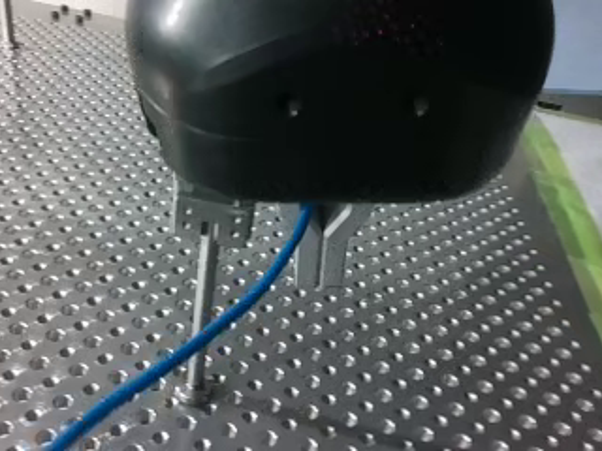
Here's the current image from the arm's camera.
> depth from camera for the spot at pixel (411, 404)
Reply in plain English.
The spot at pixel (411, 404) has a depth from the camera of 12.2 inches.
> What's the z-distance of the spot at pixel (42, 395) from the camera? Reply in plain English.
The spot at pixel (42, 395) appears at a camera distance of 10.6 inches.
> How far back from the lens is the spot at pixel (533, 245)? Reply in plain English.
The picture puts the spot at pixel (533, 245) at a depth of 18.5 inches.
